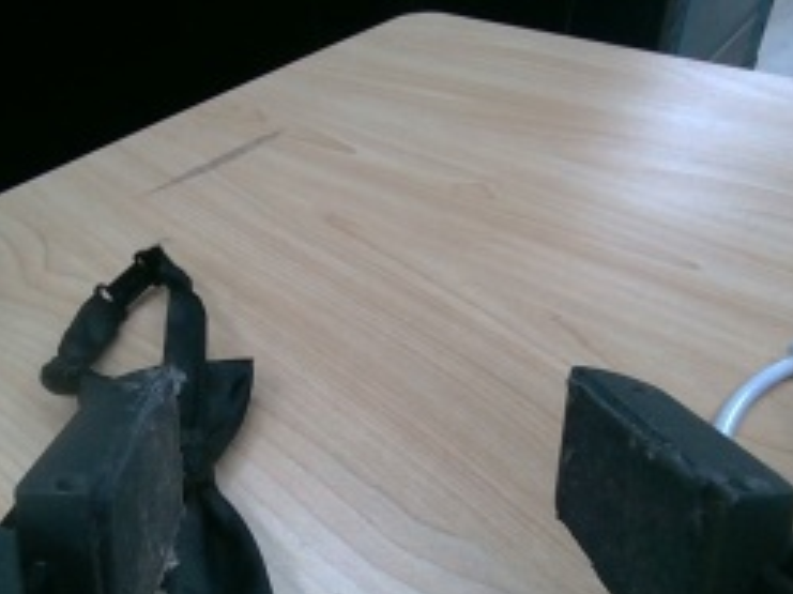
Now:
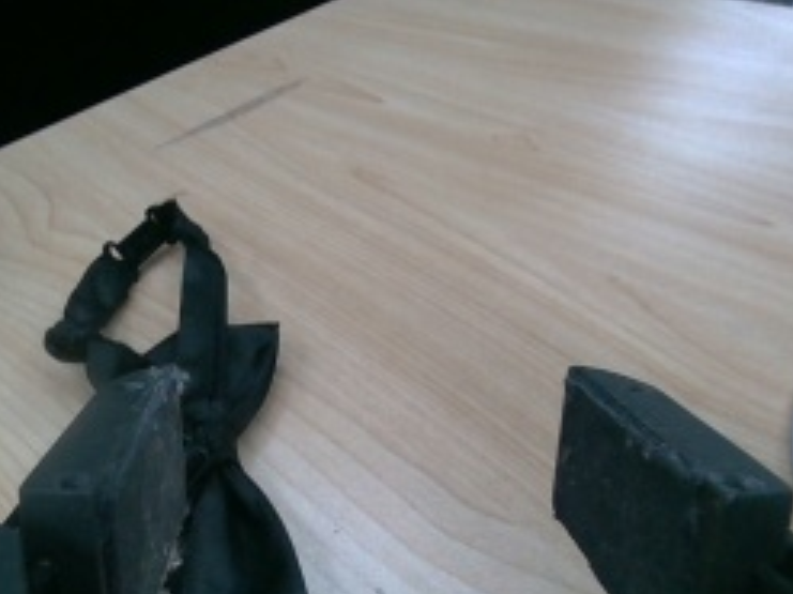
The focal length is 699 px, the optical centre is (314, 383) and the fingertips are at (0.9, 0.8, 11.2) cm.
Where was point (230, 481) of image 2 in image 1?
[207, 501]
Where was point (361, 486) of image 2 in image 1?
[324, 505]
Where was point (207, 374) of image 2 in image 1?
[188, 405]
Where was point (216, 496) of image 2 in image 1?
[194, 513]
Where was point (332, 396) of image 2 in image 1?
[300, 424]
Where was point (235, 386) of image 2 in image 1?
[213, 416]
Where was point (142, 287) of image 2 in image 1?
[130, 325]
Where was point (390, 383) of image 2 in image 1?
[352, 412]
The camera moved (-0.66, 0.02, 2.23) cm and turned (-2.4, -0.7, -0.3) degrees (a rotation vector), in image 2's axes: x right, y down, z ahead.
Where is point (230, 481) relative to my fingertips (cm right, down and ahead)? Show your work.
Same point in image 1: (207, 501)
Lens distortion: small
With the camera's turn undone = (207, 501) rotated by (2.4, 0.7, 0.3) degrees = (216, 470)
Disparity in x = 216 − 230 = -14 px
Pixels from centre = 216 − 314 = -98 px
Depth = (focal length × move right − pixels from centre × move ahead) ÷ disparity = (699 × (-0.66) − (-98) × 2.23) ÷ (-14) = (-461.34 − (-218.54)) ÷ (-14) = -242.8 ÷ (-14) = 17.3 cm
Right of the camera = (x − centre x) × depth ÷ focal length = (230 − 314) × 17.3 ÷ 699 = -2.1 cm
Down from the camera = (y − centre y) × depth ÷ focal length = (481 − 383) × 17.3 ÷ 699 = 2.4 cm
From the fingertips = (right, down, depth) − fingertips = (-2.1, 2.4, 17.3) − (0.9, 0.8, 11.2) = (-3.0, 1.6, 6.1) cm
Between the fingers? no
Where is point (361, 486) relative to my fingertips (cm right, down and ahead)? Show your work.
Same point in image 1: (324, 505)
Lens distortion: small
With the camera's turn undone = (324, 505) rotated by (2.4, 0.7, 0.3) degrees = (332, 475)
Disparity in x = 332 − 361 = -29 px
Pixels from centre = 332 − 314 = 18 px
Depth = (focal length × move right − pixels from centre × move ahead) ÷ disparity = (699 × (-0.66) − 18 × 2.23) ÷ (-29) = (-461.34 − 40.14) ÷ (-29) = -501.48 ÷ (-29) = 17.3 cm
Right of the camera = (x − centre x) × depth ÷ focal length = (361 − 314) × 17.3 ÷ 699 = 1.2 cm
Down from the camera = (y − centre y) × depth ÷ focal length = (486 − 383) × 17.3 ÷ 699 = 2.5 cm
From the fingertips = (right, down, depth) − fingertips = (1.2, 2.5, 17.3) − (0.9, 0.8, 11.2) = (0.3, 1.7, 6.1) cm
Between the fingers? no
